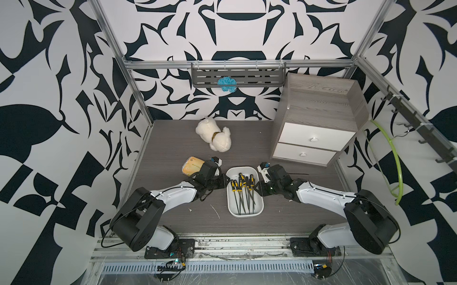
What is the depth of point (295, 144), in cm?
90.0
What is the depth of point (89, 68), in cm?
72.6
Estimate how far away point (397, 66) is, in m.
0.720
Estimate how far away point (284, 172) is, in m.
0.706
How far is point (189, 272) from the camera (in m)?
0.698
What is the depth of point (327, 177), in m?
0.981
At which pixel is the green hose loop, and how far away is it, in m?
(384, 130), 0.734 m
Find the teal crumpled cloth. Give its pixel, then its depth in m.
(228, 83), 0.928 m
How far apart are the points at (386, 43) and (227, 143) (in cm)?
85.1
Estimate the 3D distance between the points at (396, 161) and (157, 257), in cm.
98.7
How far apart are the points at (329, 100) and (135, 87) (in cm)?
104.1
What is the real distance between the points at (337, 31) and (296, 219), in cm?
89.7
